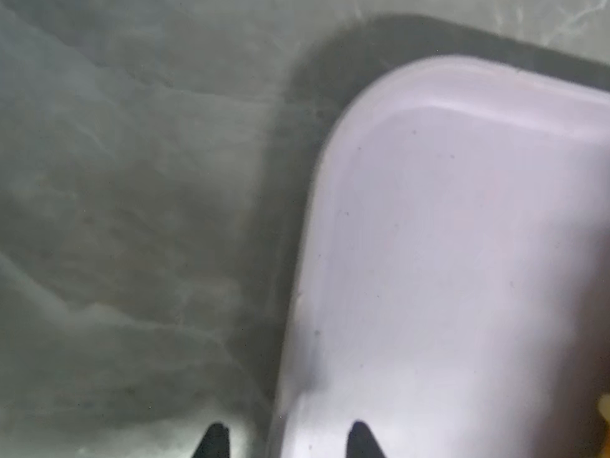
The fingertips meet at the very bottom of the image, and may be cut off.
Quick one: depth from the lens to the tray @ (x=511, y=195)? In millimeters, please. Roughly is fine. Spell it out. One hundred fifteen millimetres
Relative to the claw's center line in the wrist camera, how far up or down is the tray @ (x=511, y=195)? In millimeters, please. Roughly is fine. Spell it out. Thirty-nine millimetres up
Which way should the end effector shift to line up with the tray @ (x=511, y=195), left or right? Right
